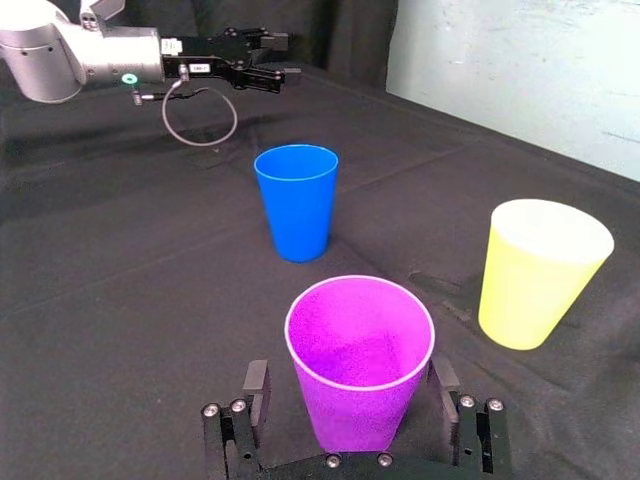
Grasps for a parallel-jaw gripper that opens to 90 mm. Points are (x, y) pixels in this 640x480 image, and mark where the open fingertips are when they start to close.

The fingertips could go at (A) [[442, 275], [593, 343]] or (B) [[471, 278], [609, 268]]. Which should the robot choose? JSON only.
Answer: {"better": "B", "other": "slips"}

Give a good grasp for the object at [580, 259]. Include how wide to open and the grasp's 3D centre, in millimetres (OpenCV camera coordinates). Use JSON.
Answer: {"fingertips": [[466, 242], [614, 292]], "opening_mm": 85, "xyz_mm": [128, 12, 238]}

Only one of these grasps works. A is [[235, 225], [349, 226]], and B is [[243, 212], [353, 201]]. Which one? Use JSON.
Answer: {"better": "B", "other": "slips"}

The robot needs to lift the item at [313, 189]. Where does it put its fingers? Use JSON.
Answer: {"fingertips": [[247, 210], [347, 209]]}

